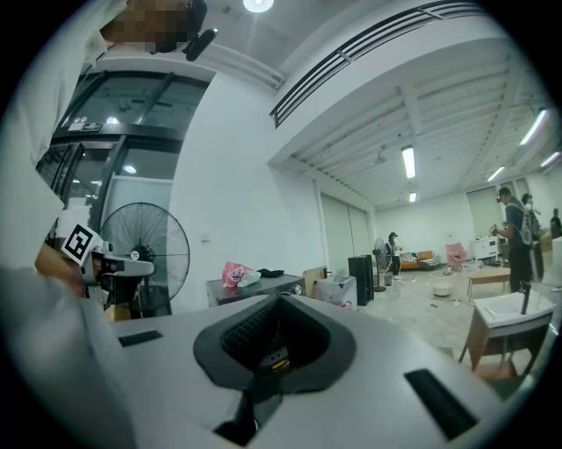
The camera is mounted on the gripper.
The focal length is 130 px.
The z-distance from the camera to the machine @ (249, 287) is 77 centimeters.
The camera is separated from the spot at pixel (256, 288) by 72 centimeters.
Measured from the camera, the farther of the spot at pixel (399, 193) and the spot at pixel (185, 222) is the spot at pixel (399, 193).
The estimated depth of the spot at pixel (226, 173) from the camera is 153 centimeters.
